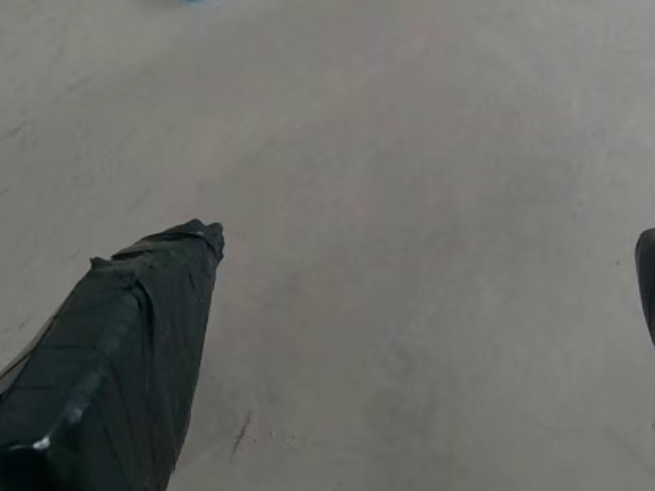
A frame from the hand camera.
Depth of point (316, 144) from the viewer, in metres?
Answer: 0.181 metres from the camera.
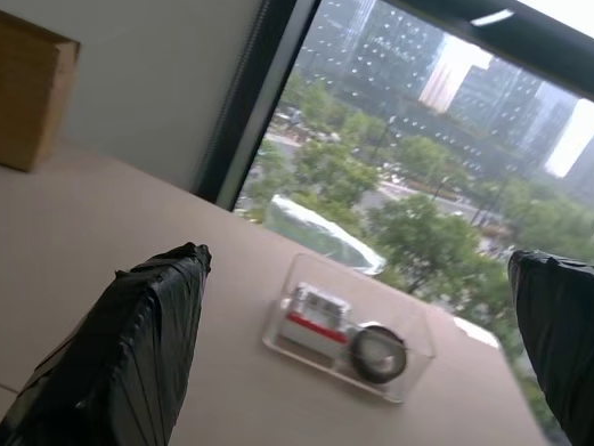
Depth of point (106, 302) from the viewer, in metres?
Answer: 0.069 metres from the camera.
